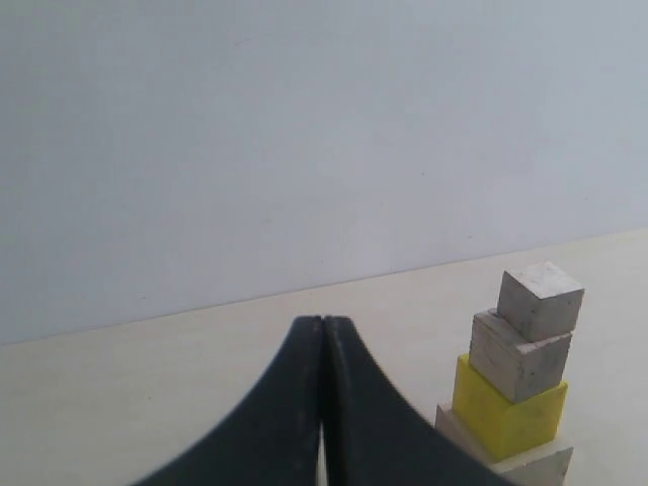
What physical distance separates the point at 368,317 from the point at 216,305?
0.716ft

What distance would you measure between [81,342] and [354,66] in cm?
49.9

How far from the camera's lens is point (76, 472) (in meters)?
0.486

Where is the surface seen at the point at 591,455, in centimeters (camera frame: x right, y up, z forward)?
(26.6, -23.2, 49.7)

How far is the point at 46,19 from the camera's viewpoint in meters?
0.513

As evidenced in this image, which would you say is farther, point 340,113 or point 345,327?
point 340,113

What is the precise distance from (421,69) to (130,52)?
356 millimetres

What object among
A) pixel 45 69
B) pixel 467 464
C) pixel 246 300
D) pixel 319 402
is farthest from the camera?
pixel 246 300

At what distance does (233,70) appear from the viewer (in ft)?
1.924

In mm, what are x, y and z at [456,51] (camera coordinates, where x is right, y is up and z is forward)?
(176, 222, 657)

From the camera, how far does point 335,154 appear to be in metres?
0.671

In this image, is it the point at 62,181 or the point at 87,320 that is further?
the point at 87,320

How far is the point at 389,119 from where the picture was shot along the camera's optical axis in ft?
2.202

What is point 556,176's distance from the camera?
2.619 ft

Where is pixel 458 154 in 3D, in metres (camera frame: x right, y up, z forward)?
(0.198, 0.096, 0.727)

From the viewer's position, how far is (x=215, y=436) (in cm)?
6.9

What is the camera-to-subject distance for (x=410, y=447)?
0.067 metres

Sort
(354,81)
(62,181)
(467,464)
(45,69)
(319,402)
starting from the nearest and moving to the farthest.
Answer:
(467,464)
(319,402)
(45,69)
(62,181)
(354,81)

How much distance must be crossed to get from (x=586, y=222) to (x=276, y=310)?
0.554m

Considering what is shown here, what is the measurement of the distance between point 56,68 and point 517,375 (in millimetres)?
532

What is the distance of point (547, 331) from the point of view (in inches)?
14.36

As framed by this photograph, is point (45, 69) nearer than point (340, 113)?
Yes

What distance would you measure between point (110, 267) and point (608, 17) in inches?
29.71
